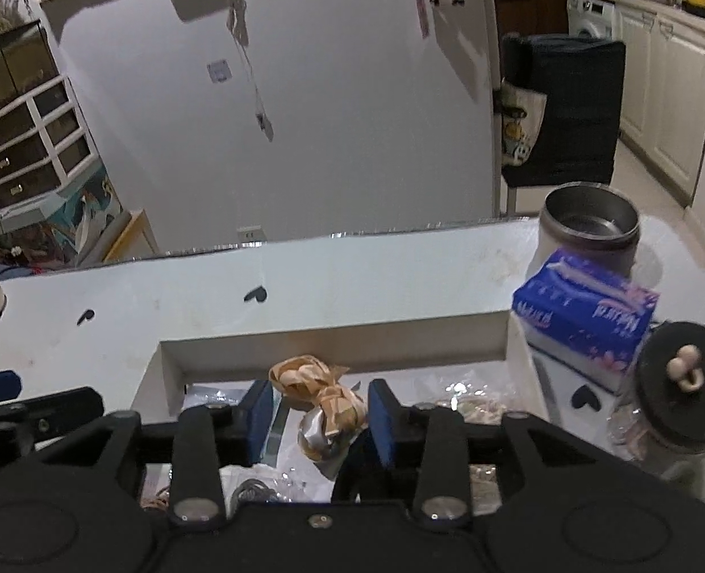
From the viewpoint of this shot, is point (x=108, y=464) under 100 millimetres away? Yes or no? Yes.
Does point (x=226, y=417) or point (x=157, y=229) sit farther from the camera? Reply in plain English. Point (x=157, y=229) is the farther one.
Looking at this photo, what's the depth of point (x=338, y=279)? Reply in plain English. The camera is 468 millimetres from point (x=338, y=279).
